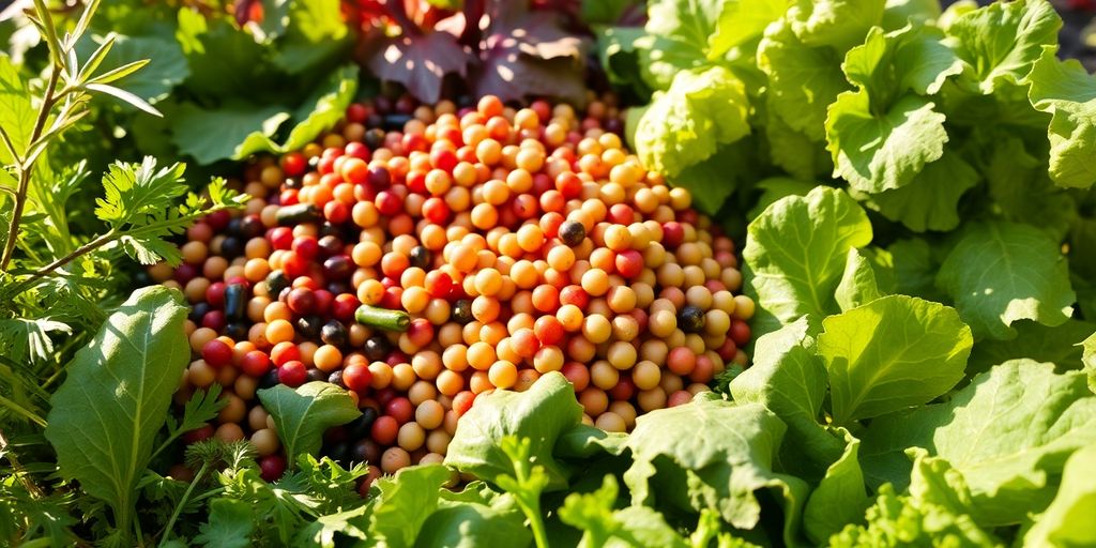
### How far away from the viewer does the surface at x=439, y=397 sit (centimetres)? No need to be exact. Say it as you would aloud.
Fifty-nine centimetres.

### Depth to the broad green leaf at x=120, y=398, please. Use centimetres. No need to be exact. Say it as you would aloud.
Fifty-two centimetres.

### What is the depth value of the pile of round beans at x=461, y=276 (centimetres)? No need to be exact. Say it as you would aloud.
Sixty-one centimetres.

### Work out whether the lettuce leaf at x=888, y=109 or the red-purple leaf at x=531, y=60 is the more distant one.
The red-purple leaf.

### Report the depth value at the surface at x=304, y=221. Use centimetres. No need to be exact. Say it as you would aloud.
Sixty-four centimetres.

